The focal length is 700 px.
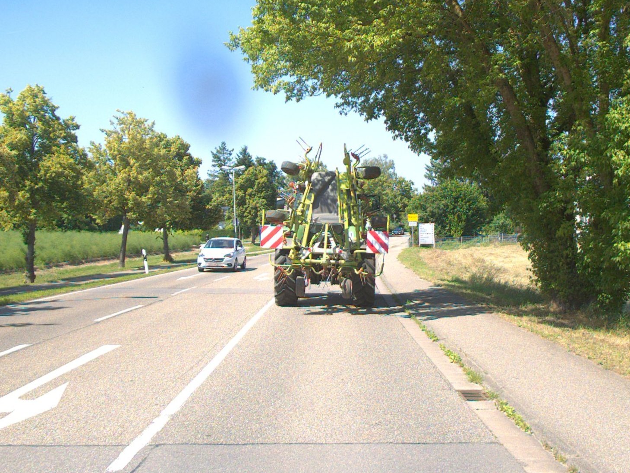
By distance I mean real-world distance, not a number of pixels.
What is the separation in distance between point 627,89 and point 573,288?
16.6 ft

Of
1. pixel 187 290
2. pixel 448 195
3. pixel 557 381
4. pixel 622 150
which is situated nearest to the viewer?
pixel 557 381

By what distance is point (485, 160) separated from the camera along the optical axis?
17.7m

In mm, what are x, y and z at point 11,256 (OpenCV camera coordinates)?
(-18010, 1132, 41979)

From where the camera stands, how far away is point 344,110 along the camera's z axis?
16168mm

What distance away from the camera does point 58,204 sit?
31019 mm

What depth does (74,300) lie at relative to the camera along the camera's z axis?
58.0 ft

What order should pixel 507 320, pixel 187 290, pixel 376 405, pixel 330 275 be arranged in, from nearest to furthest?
pixel 376 405 → pixel 507 320 → pixel 330 275 → pixel 187 290

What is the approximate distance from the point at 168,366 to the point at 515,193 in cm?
1008

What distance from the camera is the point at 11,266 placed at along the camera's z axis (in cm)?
4201

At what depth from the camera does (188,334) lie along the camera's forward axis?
444 inches

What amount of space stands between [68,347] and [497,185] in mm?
11454

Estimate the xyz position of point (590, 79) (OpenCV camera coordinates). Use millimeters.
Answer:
(4726, -2566, 11827)

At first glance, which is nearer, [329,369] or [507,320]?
[329,369]

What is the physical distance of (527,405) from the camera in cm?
643

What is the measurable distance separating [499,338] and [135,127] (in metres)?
32.7

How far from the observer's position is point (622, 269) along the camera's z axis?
11.9 m

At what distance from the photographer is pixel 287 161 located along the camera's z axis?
14.0 m

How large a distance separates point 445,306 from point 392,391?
829cm

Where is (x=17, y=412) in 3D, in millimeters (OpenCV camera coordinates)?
(-2632, 1487, 6260)

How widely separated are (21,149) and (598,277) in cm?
2527

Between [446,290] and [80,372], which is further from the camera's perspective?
[446,290]

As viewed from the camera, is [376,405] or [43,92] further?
[43,92]
